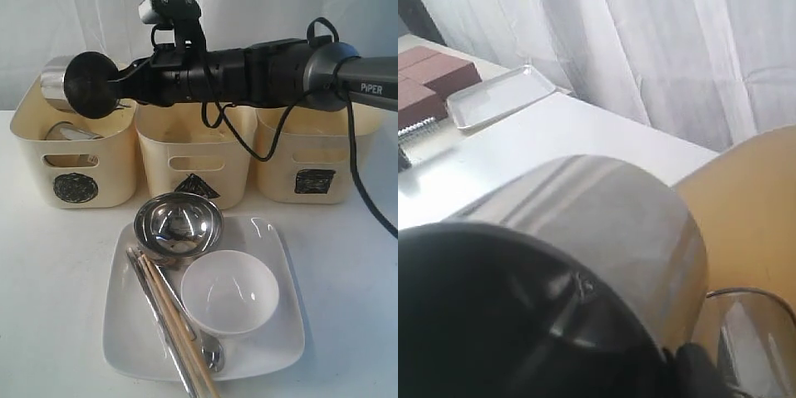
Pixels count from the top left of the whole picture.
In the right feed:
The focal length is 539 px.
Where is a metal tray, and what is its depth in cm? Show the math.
Pixel: (507, 97)
Edge pixels: (451, 118), (544, 76)
Size in the image = sqrt((544 - 451)**2 + (118 - 76)**2) = 102 px
Actual size ~ 19.1 cm
Distance = focal length * actual size / size in the image = 539 * 19.1 / 102 = 100.9 cm
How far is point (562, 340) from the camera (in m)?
0.168
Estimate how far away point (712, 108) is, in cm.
68.7
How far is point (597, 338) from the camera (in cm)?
16.8
